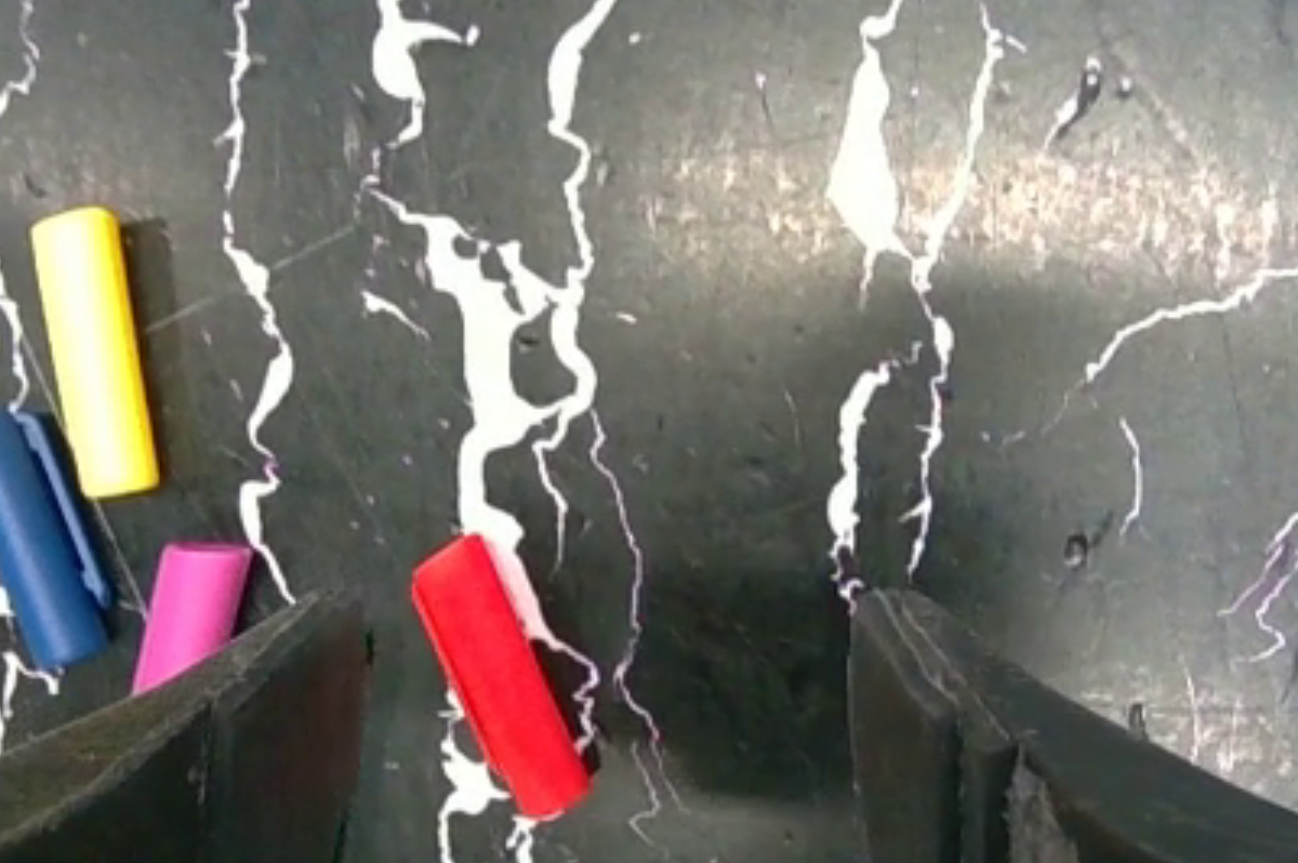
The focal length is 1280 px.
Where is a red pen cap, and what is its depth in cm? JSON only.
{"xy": [459, 595], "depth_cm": 18.1}
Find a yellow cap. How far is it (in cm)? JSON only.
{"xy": [92, 329], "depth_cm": 18.6}
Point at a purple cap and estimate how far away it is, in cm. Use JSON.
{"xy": [193, 618], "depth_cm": 18.9}
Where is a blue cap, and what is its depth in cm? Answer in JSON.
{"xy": [4, 455], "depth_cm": 19.2}
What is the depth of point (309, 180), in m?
0.188
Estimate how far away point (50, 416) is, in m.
0.199
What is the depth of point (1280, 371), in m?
0.170
